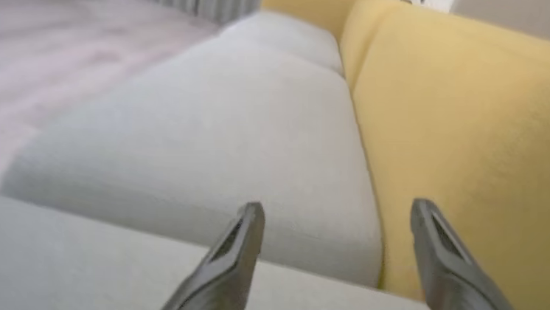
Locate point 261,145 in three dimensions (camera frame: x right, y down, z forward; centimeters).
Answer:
(-2.2, -1.6, 65.4)

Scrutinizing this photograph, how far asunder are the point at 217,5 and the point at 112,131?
316.3 cm

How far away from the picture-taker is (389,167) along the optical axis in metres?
0.697

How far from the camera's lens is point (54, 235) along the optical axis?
364mm

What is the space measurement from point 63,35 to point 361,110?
1667 millimetres

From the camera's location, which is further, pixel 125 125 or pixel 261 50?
pixel 261 50

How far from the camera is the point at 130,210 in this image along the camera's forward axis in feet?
1.680

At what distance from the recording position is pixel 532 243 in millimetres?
408

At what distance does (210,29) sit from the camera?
3.149 meters

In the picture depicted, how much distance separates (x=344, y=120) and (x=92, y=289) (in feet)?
2.448

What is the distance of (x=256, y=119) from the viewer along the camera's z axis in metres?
0.752

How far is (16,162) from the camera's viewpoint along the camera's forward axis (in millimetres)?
532

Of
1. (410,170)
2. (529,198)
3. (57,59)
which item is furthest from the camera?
(57,59)

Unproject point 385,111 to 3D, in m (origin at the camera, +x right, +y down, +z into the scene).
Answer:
(0.268, -0.107, 0.863)

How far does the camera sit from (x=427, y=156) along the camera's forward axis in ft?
1.798

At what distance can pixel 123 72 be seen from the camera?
1.801 m

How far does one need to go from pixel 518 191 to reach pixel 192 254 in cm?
38.2

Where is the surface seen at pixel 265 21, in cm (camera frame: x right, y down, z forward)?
(-4.4, -69.0, 196.7)

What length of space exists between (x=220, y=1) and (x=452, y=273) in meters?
3.681

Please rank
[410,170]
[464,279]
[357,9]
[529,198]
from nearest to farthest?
[464,279] < [529,198] < [410,170] < [357,9]

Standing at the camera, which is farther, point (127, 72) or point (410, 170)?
point (127, 72)

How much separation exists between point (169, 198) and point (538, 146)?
470mm

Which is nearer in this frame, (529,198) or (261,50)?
(529,198)
